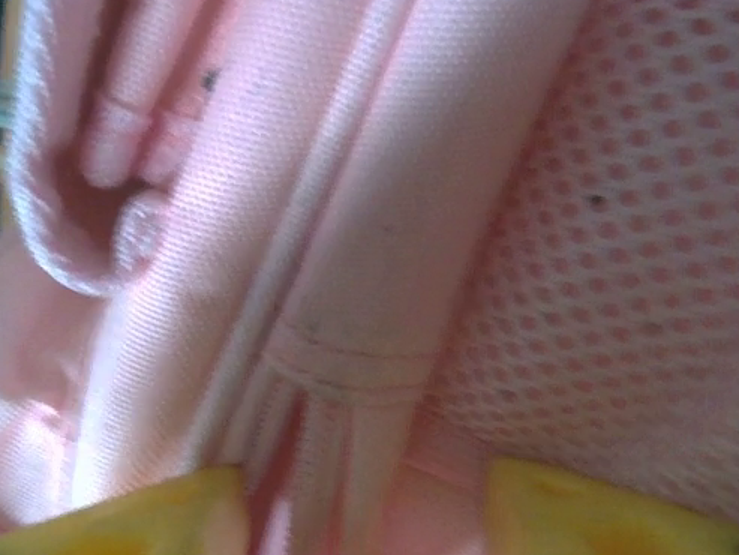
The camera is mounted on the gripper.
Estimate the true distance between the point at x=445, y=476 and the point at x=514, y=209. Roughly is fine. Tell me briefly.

I'd say 4 cm.

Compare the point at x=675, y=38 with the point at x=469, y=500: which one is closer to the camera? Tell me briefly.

The point at x=675, y=38, by the look of it.

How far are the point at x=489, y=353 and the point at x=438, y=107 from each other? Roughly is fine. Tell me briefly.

~3 cm

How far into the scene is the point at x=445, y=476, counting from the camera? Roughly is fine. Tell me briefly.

About 9 cm from the camera.

